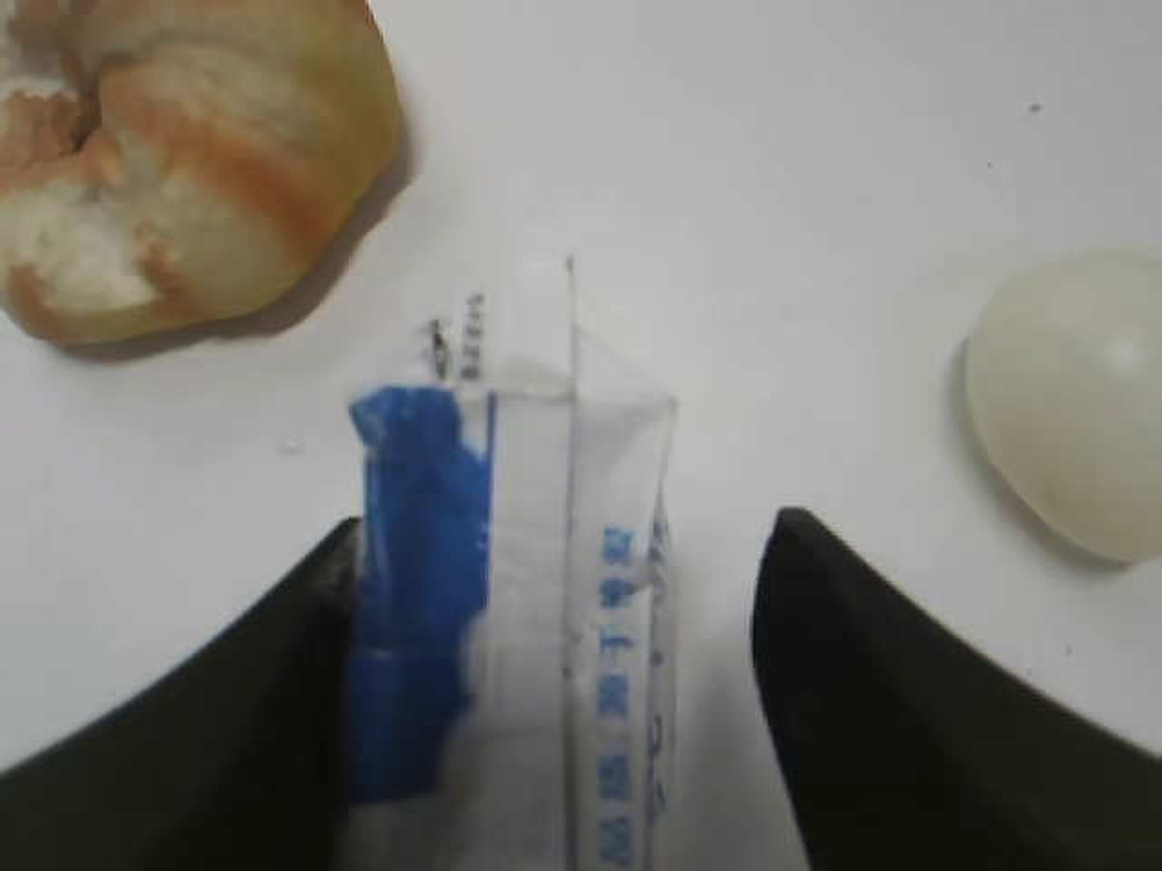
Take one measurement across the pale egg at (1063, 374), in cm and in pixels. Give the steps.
Actual size ≈ 5.3 cm
Endpoints: (1063, 258), (1063, 538)
Apparent size = 538 - 258 = 280 px
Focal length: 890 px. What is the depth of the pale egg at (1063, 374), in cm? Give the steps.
Depth = focal length * actual size / apparent size = 890 * 5.3 / 280 = 16.8 cm
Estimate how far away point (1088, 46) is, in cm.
21.5
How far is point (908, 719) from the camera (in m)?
0.074
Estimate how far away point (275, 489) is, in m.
0.196
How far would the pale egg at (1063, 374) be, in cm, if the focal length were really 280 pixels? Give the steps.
Depth = focal length * actual size / apparent size = 280 * 5.3 / 280 = 5.3 cm
